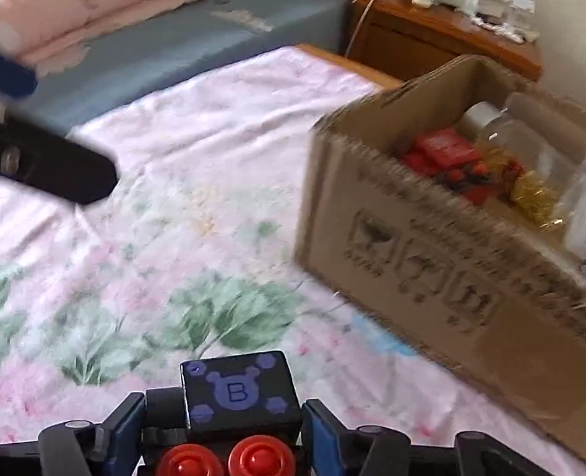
- the point at [206, 394] z distance from camera (centimetres): 12.3
- the point at [582, 129] z distance from camera (centimetres): 30.2
- larger camera distance the point at [130, 207] or the point at [531, 306]: point at [130, 207]
- the point at [419, 126] range from camera (centimetres): 28.5
